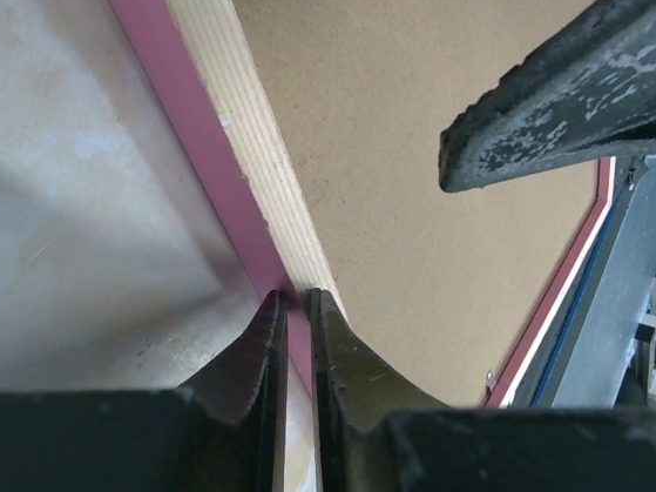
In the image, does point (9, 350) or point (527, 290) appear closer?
point (9, 350)

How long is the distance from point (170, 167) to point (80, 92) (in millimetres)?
28

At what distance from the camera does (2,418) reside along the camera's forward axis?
0.032 m

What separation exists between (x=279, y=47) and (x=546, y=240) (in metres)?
0.267

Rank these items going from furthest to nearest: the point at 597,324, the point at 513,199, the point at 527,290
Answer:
1. the point at 597,324
2. the point at 527,290
3. the point at 513,199

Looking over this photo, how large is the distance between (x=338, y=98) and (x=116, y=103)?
7.2 cm

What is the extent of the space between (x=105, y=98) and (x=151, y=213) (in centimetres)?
2.9

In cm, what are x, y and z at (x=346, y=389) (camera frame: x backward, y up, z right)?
(-8.1, -2.3, 0.3)

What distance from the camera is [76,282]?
0.112 meters

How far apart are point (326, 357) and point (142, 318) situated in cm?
5.6

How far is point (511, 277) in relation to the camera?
311 millimetres

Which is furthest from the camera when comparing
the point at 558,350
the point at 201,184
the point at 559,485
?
the point at 558,350

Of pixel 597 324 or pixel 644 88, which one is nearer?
pixel 644 88

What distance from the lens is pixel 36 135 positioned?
98mm

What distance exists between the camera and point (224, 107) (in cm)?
11.0

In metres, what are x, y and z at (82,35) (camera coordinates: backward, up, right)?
(-0.100, 0.043, -0.051)

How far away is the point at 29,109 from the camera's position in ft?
0.315

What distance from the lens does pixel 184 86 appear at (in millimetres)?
108

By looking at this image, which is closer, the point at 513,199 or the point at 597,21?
the point at 597,21

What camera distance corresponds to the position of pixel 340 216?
0.573 ft

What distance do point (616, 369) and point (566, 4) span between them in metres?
0.696

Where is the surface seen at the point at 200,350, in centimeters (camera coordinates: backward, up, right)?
(-14.5, -3.0, -3.7)

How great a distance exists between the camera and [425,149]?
0.203m
